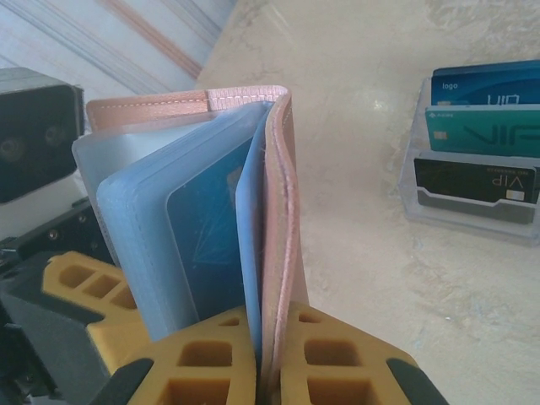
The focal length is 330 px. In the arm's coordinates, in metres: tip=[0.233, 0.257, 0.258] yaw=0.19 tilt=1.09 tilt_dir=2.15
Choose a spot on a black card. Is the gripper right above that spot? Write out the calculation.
Black card: pixel (488, 183)
Spot straight below the gripper: (452, 358)
Offset right in the picture ~ 0.064 m
Offset up in the picture ~ 0.120 m
Picture right, in the arm's axes = (cos(yaw), sin(yaw)) = (cos(0.19), sin(0.19)) = (0.982, 0.189)
Picture up, in the arm's axes = (-sin(yaw), cos(yaw)) = (-0.189, 0.982)
Move = offset right * picture right + offset up * picture up = 0.064 * (0.982, 0.189) + 0.120 * (-0.189, 0.982) = (0.040, 0.130) m
Target = tip + move = (0.233, 0.257) + (0.040, 0.130) = (0.273, 0.387) m
Length of the move = sqrt(0.040**2 + 0.130**2) = 0.136 m
Lined up (within 0.02 m)? 0.136 >= 0.02, so no
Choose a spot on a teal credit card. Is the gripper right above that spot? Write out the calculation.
Teal credit card: pixel (481, 130)
Spot straight below the gripper: (452, 358)
Offset right in the picture ~ 0.072 m
Offset up in the picture ~ 0.162 m
Picture right, in the arm's axes = (cos(yaw), sin(yaw)) = (cos(0.19), sin(0.19)) = (0.982, 0.189)
Picture up, in the arm's axes = (-sin(yaw), cos(yaw)) = (-0.189, 0.982)
Move = offset right * picture right + offset up * picture up = 0.072 * (0.982, 0.189) + 0.162 * (-0.189, 0.982) = (0.040, 0.173) m
Target = tip + move = (0.233, 0.257) + (0.040, 0.173) = (0.273, 0.430) m
Length of the move = sqrt(0.040**2 + 0.173**2) = 0.178 m
Lined up (within 0.02 m)? 0.178 >= 0.02, so no
